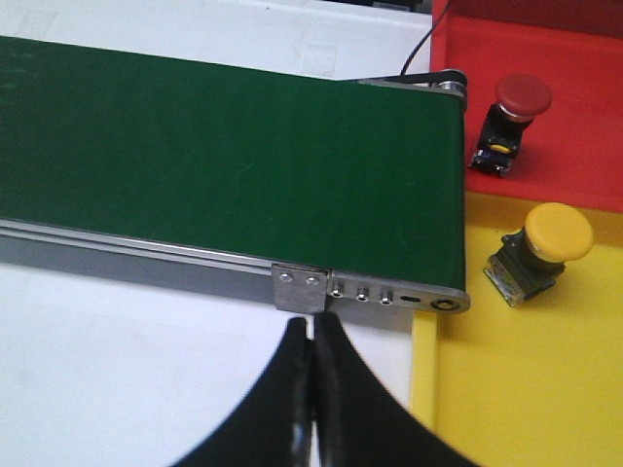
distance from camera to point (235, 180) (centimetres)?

approximately 30.0 centimetres

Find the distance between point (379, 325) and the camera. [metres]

approximately 0.328 metres

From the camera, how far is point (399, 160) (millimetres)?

approximately 311 millimetres

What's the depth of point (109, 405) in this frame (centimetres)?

approximately 29.9 centimetres

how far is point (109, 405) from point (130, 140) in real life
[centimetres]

approximately 16.7 centimetres

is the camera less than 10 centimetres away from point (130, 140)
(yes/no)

no

